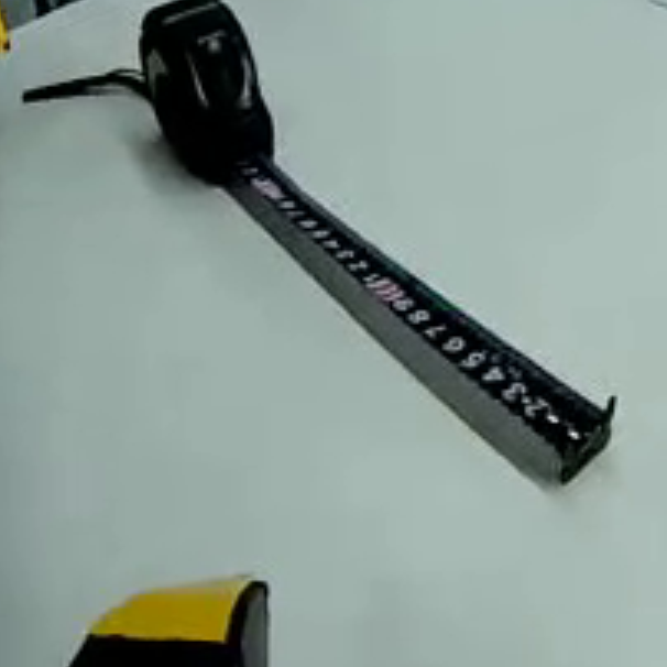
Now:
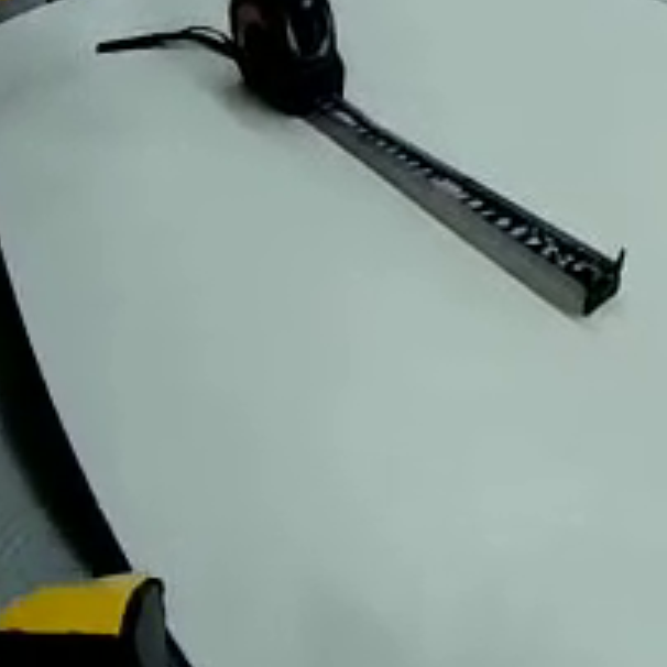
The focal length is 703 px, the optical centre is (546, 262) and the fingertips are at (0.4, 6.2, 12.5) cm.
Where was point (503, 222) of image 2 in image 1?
[455, 346]
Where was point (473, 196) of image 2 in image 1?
[419, 305]
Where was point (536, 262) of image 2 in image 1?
[496, 408]
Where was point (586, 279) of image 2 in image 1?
[560, 440]
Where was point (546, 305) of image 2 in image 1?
[510, 467]
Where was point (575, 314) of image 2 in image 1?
[548, 481]
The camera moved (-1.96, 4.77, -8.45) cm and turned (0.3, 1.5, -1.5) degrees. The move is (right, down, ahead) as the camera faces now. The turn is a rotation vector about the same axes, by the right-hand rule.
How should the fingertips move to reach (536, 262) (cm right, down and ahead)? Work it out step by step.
Same point in image 1: (496, 408)
Lens distortion: small
Corrected for the turn = (496, 408) rotated by (-0.3, -1.5, 1.5) degrees = (474, 411)
Disparity in y = 411 - 262 = 149 px
Pixels from centre = 411 - 262 = 149 px
Depth = (focal length × move down - pixels from centre × move ahead) / disparity = (703 × 4.77 - 149 × (-8.45)) / 149 = (3353.31 - (-1259.05)) / 149 = 4612.36 / 149 = 31.0 cm
Right of the camera = (x - centre x) × depth / focal length = (536 - 546) × 31.0 / 703 = -0.4 cm
Down from the camera = (y - centre y) × depth / focal length = (262 - 262) × 31.0 / 703 = 0.0 cm
From the fingertips = (right, down, depth) - fingertips = (-0.4, 0.0, 31.0) - (0.4, 6.2, 12.5) = (-0.8, -6.2, 18.5) cm
Between the fingers? no
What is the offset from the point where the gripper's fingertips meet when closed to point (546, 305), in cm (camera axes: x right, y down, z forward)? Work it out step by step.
Same point in image 1: (510, 467)
Lens distortion: small
Corrected for the turn = (510, 467) rotated by (-0.3, -1.5, 1.5) degrees = (486, 470)
Disparity in y = 470 - 305 = 165 px
Pixels from centre = 470 - 262 = 208 px
Depth = (focal length × move down - pixels from centre × move ahead) / disparity = (703 × 4.77 - 208 × (-8.45)) / 165 = (3353.31 - (-1757.6)) / 165 = 5110.91 / 165 = 31.0 cm
Right of the camera = (x - centre x) × depth / focal length = (546 - 546) × 31.0 / 703 = 0.0 cm
Down from the camera = (y - centre y) × depth / focal length = (305 - 262) × 31.0 / 703 = 1.9 cm
From the fingertips = (right, down, depth) - fingertips = (0.0, 1.9, 31.0) - (0.4, 6.2, 12.5) = (-0.4, -4.3, 18.5) cm
Between the fingers? no
